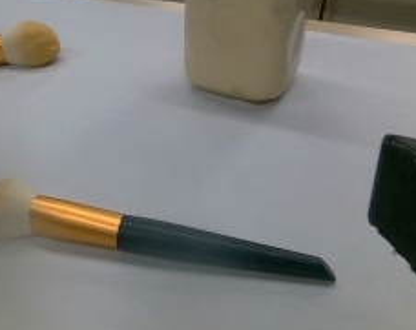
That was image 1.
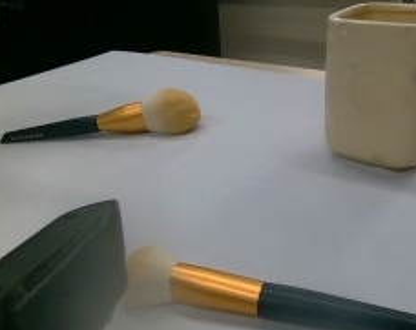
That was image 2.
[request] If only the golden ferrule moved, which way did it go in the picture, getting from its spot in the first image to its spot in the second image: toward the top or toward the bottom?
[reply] toward the bottom
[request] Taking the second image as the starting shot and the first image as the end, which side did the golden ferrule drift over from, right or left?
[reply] right
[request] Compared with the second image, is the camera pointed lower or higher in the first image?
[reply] lower
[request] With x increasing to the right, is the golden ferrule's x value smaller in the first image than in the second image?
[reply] yes
